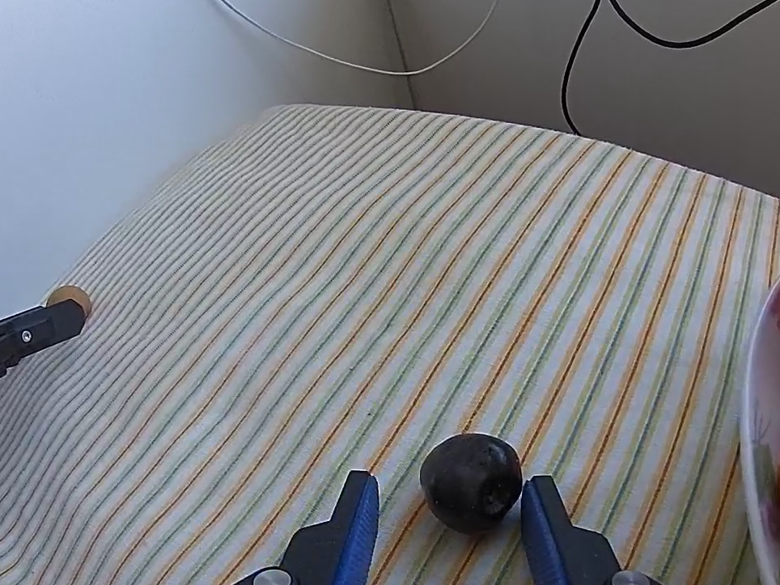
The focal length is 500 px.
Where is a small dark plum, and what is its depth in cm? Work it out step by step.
Location: (470, 477)
Opposite edges: (438, 519), (502, 441)
Apparent size = sqrt((502 - 438)^2 + (519 - 441)^2) = 101 px
Actual size ≈ 2.4 cm
Distance from the camera = focal length * actual size / apparent size = 500 * 2.4 / 101 = 11.9 cm
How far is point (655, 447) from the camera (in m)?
0.125
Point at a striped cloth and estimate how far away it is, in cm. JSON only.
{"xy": [340, 290], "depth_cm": 18.7}
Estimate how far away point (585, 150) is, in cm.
21.1
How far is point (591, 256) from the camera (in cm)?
17.0
